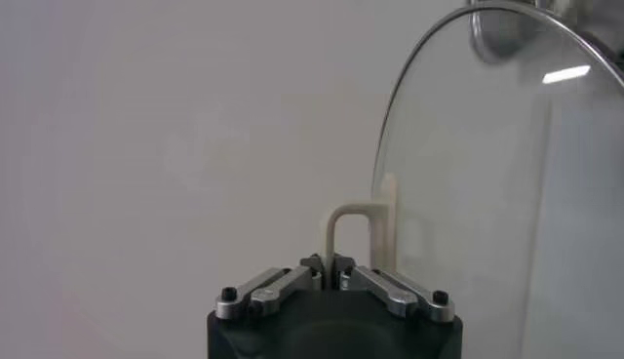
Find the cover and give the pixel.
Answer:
[458, 185]

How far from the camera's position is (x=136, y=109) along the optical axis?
2.027 feet

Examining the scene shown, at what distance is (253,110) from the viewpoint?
1.941 feet

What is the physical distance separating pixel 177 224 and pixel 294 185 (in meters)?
0.241

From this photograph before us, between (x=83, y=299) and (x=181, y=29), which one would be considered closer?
(x=181, y=29)

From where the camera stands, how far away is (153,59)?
608 mm

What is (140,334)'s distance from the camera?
2.084 feet

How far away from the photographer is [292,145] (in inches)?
23.11

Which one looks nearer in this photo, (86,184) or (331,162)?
(331,162)

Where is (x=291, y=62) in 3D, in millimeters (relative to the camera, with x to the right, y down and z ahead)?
(-41, -213, 580)

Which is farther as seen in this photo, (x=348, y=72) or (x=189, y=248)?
(x=189, y=248)

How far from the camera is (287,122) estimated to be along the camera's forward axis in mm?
586

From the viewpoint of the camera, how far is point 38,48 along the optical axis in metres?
0.626

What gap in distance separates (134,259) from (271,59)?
470 millimetres

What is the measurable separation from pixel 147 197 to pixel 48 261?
0.839 feet

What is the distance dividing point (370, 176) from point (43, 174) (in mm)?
650

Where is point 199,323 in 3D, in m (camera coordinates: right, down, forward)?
(-0.223, 0.277, 0.622)

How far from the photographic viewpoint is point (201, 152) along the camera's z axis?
1.990ft
